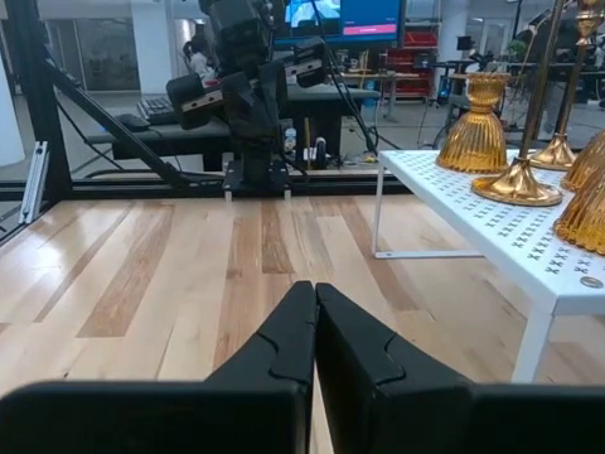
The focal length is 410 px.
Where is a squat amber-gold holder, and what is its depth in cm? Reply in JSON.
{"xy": [474, 150], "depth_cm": 39.1}
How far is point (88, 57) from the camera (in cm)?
413.9
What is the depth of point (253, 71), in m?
0.443
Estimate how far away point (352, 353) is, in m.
0.067
